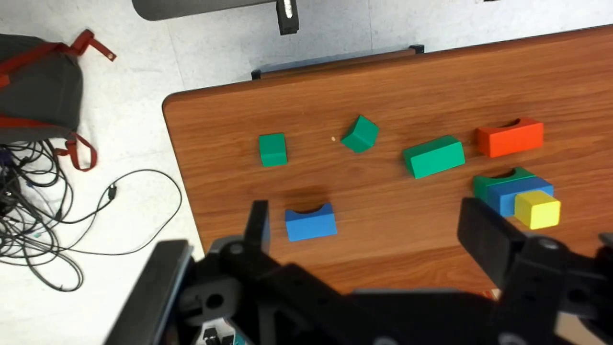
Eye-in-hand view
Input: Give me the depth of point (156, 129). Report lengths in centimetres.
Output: 115.5 cm
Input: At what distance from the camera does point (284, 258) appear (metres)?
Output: 0.495 m
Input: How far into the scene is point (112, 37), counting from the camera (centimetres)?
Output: 103.6 cm
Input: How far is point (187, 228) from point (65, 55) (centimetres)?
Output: 66.7 cm
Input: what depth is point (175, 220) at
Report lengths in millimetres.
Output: 1288 mm
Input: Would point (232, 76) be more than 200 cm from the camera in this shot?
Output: no
